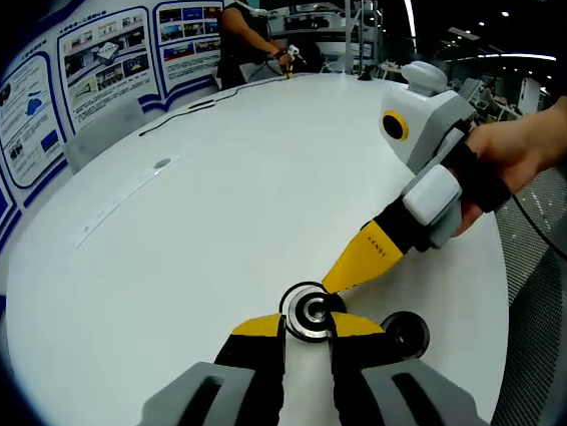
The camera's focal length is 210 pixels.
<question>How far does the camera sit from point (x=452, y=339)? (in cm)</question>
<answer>~11 centimetres</answer>
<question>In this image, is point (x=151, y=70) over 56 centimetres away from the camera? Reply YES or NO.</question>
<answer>YES</answer>
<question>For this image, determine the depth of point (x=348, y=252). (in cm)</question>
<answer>~11 centimetres</answer>
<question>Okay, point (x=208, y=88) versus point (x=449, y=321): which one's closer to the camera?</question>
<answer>point (x=449, y=321)</answer>
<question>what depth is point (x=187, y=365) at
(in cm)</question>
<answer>~13 centimetres</answer>
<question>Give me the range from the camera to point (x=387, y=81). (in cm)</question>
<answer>~116 centimetres</answer>
